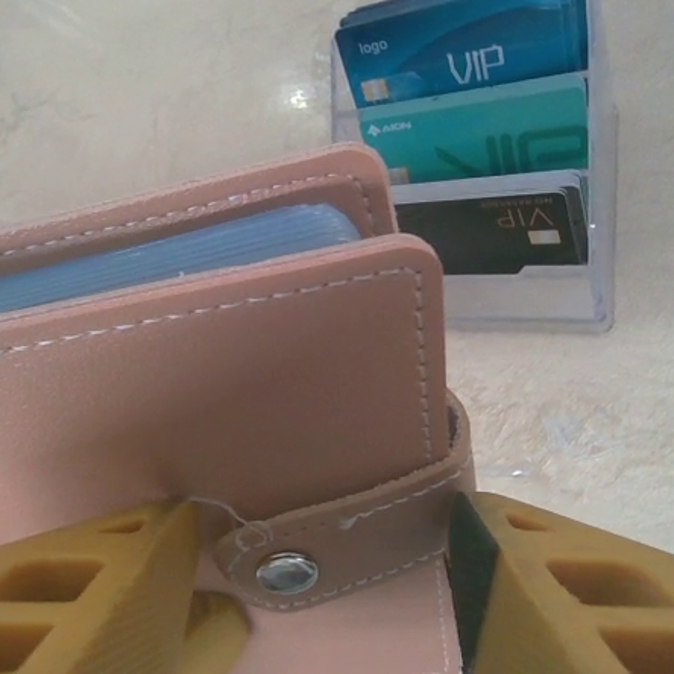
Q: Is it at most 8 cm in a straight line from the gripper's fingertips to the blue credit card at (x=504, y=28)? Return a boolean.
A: False
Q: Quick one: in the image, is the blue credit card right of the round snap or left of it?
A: Right.
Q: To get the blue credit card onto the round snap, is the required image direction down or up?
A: Down.
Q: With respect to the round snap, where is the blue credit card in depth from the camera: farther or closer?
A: Farther.
